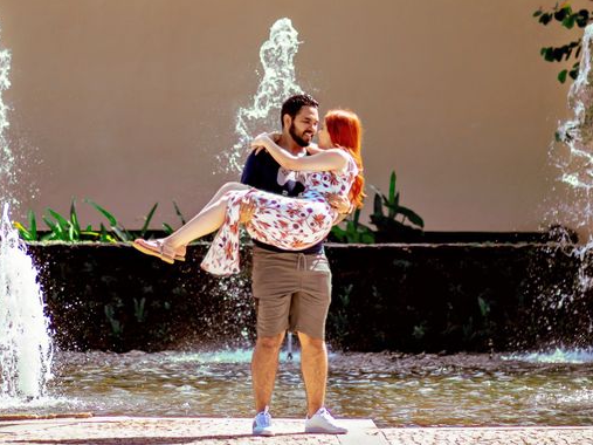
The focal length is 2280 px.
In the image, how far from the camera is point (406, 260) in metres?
14.8

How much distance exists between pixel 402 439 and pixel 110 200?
10.6m

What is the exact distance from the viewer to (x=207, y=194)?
18.6 metres

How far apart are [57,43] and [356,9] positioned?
8.25ft

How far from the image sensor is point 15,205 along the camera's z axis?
19.0 m

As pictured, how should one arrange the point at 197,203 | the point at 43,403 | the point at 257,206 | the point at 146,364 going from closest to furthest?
1. the point at 257,206
2. the point at 43,403
3. the point at 146,364
4. the point at 197,203

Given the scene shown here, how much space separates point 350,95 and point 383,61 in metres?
0.42

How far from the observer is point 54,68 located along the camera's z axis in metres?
19.0

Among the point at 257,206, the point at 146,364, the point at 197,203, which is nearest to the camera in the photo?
the point at 257,206

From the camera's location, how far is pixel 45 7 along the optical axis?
19.1m

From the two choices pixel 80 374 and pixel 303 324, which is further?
pixel 80 374

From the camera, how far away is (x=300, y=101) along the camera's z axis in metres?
9.01

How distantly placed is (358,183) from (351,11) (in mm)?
9821

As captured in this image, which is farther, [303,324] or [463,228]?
[463,228]

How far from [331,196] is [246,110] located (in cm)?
979

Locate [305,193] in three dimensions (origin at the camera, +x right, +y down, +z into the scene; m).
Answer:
(0.04, -0.11, 8.96)

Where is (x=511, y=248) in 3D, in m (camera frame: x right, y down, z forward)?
(1.40, 0.17, 14.81)

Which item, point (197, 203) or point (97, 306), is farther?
point (197, 203)

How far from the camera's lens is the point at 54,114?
1897 centimetres

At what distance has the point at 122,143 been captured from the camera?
18913 mm

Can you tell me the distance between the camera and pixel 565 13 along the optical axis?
15.6 meters

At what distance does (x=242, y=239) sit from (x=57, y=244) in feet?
4.45

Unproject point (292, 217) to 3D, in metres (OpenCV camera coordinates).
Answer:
(-0.01, -0.02, 8.71)
